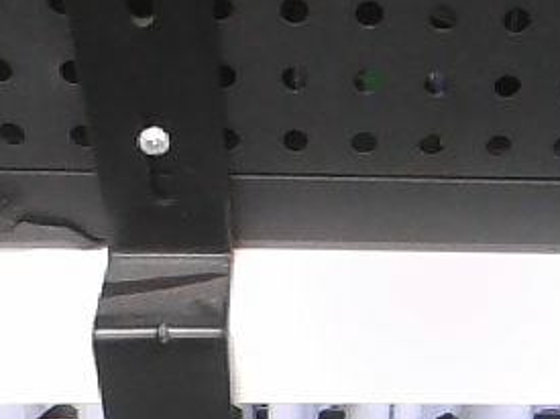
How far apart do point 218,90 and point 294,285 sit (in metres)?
0.053

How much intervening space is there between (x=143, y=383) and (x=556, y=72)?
0.122 m

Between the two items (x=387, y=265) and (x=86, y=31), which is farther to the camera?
(x=387, y=265)

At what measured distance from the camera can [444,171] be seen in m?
0.247

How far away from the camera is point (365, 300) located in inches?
9.87

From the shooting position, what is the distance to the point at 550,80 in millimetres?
231

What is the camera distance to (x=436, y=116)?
23.9 centimetres

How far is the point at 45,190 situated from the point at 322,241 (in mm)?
69

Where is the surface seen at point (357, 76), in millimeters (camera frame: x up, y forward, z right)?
(31, 235, 18)

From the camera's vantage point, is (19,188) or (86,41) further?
(19,188)

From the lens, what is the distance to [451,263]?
25.5 centimetres

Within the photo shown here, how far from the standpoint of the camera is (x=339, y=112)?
240 millimetres

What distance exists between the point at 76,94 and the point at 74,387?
0.070m

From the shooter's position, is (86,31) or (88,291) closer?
(86,31)

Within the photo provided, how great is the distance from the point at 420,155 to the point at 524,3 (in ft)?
0.147

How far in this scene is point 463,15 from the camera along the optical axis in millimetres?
225

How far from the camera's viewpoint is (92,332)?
0.236 metres

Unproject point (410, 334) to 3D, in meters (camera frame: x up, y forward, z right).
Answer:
(-0.031, 0.246, 0.032)

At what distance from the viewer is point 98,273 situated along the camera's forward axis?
0.846 feet

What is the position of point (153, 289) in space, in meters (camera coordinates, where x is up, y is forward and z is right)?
(-0.019, 0.246, -0.030)

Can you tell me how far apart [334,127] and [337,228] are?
2.9cm
